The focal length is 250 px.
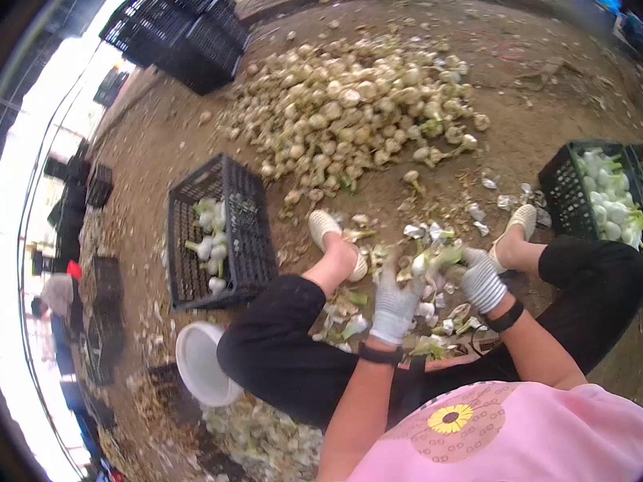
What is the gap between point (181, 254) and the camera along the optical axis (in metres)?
0.74

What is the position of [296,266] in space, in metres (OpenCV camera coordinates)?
(-0.077, 0.079, 0.767)

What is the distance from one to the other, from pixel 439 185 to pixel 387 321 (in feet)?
1.67

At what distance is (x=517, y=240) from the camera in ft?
1.55

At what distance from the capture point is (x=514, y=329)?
268 millimetres

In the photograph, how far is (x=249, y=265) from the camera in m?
0.65

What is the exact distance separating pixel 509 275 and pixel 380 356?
52.3 centimetres

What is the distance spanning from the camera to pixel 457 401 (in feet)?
0.79

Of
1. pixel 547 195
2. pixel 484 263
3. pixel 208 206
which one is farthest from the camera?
pixel 208 206

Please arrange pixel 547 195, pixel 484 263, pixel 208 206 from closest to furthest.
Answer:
pixel 484 263, pixel 547 195, pixel 208 206

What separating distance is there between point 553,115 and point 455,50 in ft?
1.57

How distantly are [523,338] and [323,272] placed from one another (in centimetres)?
43.1

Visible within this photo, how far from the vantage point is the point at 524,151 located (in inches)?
22.08

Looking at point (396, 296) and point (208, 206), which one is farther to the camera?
point (208, 206)

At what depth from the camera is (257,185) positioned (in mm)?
843

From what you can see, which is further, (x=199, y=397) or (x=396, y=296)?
(x=199, y=397)

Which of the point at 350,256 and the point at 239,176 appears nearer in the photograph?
the point at 350,256

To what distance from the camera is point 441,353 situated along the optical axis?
525 millimetres

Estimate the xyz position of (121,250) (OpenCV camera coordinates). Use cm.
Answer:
(-141.7, 5.3, 130.3)

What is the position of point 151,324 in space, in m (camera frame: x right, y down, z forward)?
(-0.926, 0.432, 1.035)

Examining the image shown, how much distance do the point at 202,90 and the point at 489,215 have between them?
5.372ft

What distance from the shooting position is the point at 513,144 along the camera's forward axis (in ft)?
1.90

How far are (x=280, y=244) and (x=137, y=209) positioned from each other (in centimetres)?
117.5
